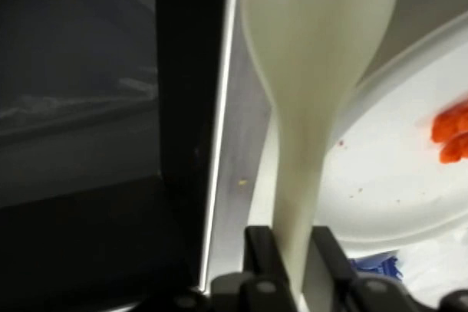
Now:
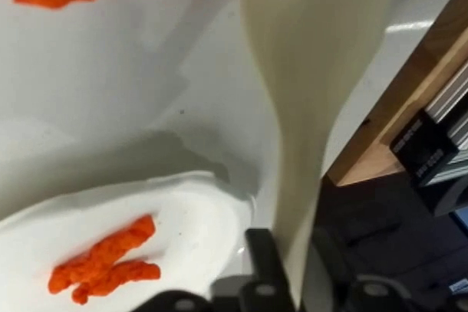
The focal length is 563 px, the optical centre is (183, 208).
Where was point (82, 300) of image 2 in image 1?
[455, 156]
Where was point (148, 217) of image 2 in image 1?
out of view
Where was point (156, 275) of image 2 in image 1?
out of view
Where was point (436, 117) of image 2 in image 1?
out of view
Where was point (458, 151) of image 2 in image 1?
out of view
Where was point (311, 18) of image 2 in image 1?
out of view
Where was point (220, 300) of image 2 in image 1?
on the gripper
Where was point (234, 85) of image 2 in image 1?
out of view
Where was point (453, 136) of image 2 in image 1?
out of view
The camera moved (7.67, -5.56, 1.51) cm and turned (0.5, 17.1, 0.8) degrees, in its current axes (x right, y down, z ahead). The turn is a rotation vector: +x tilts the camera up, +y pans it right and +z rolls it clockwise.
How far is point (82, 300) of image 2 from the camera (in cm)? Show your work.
In image 1: (455, 156)
Lens distortion: small
Corrected for the turn = (455, 156) rotated by (-0.5, -17.1, -0.8) degrees = (268, 163)
Parallax in x = 268 - 82 = 186 px
Pixels from centre = 268 - 183 = 85 px
Depth = (focal length · move right - pixels from centre · move ahead) / parallax = (563 · 7.67 - 85 · 1.51) / 186 = (4318.21 - 128.35) / 186 = 4189.86 / 186 = 22.5 cm
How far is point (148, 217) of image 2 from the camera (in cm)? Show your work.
In image 1: out of view, so can't triangulate
Estimated depth ≈ 21.2 cm
